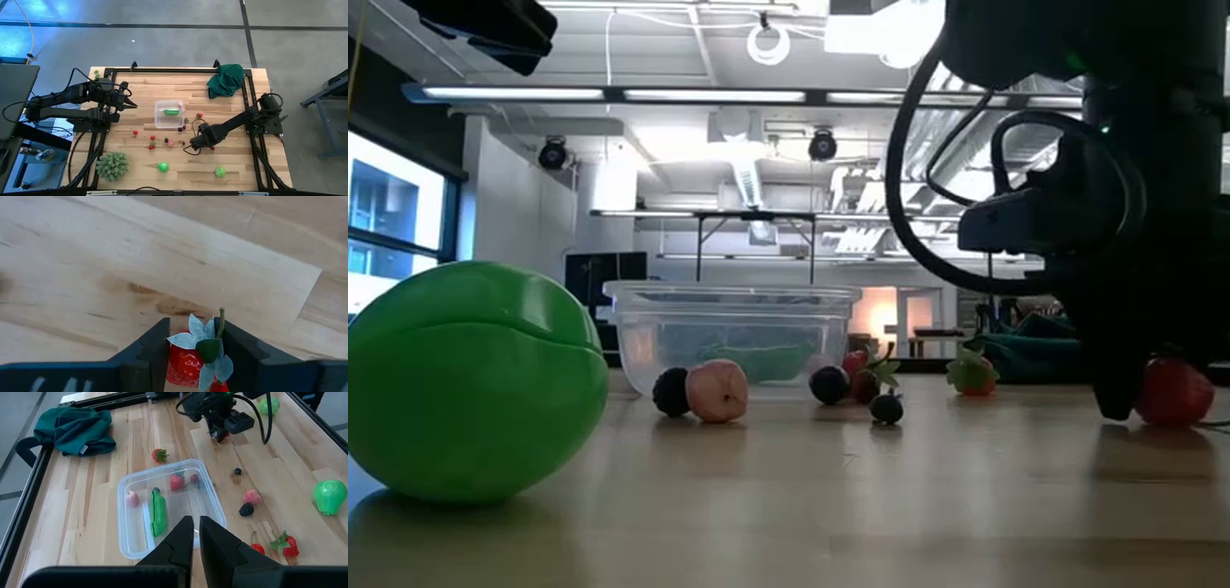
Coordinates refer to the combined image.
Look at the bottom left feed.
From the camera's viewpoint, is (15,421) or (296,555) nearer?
(296,555)

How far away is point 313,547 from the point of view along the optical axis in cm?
32.5

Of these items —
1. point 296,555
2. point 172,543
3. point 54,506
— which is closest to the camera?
point 172,543

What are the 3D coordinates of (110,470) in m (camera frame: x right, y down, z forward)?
(-0.165, -0.052, 0.529)

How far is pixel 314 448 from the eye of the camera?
45.9 centimetres

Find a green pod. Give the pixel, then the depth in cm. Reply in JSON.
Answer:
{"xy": [158, 512], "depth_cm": 39.5}

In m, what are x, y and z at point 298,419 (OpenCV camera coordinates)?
(0.342, -0.193, 0.531)

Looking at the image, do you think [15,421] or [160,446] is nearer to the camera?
[160,446]

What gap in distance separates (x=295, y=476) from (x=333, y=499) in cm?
9.8

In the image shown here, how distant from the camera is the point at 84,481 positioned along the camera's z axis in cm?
51.9

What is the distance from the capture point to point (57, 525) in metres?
0.445

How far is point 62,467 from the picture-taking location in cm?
56.9

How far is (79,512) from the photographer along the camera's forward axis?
1.502 ft

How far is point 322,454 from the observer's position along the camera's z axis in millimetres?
443

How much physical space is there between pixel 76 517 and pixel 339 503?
521mm

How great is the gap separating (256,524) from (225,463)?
171mm

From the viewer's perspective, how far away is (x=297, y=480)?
41.2cm

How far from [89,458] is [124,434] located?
0.126m
